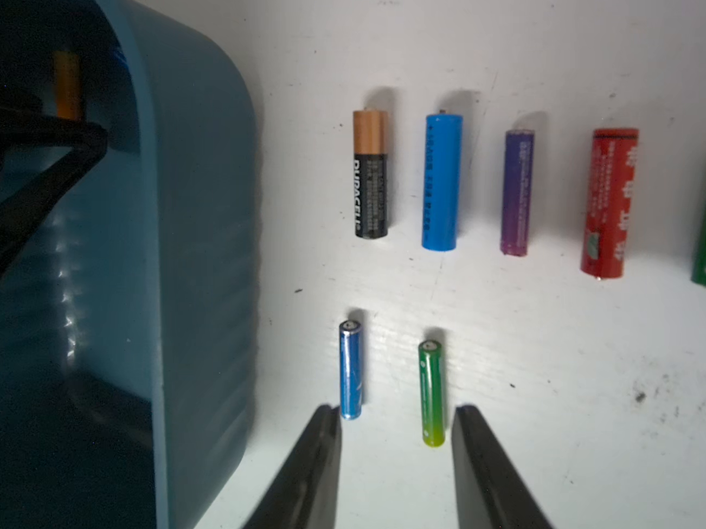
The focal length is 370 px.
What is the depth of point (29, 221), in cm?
15.5
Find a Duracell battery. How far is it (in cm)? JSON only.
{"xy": [369, 174], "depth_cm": 14.4}
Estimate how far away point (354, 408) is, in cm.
17.1
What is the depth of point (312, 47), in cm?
15.4
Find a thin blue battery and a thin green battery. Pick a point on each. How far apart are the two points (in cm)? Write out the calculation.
Thin blue battery: at (350, 369), depth ≈ 16.8 cm
Thin green battery: at (432, 391), depth ≈ 15.7 cm
Offset across the image ≈ 3.6 cm
Depth offset = 16.8 − 15.7 = 1.1 cm
Straight-line distance = √(offset across the image² + depth offset²) = √(3.6² + 1.1²) = 3.8 cm
